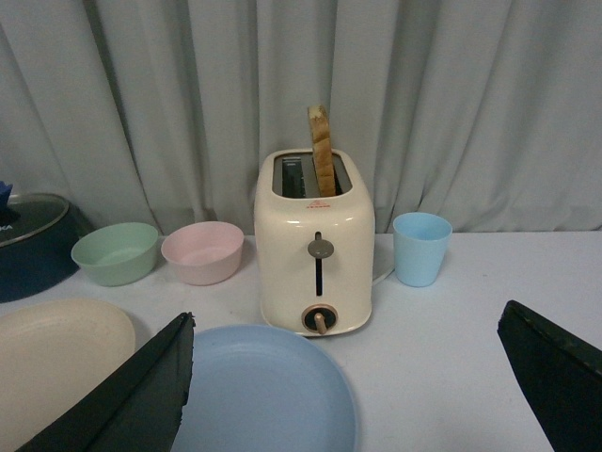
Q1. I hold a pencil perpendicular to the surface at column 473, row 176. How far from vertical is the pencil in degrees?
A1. 85

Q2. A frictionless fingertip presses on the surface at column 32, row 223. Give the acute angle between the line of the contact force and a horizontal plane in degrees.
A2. 89

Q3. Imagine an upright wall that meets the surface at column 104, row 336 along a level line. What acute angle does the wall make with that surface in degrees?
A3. 67

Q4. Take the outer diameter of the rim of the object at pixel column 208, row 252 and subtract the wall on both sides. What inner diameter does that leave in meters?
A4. 0.11

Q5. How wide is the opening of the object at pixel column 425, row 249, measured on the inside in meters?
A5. 0.07

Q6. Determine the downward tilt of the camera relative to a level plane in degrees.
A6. 31

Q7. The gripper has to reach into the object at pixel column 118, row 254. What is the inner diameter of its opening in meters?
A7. 0.11

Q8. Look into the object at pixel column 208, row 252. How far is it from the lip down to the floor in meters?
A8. 0.04

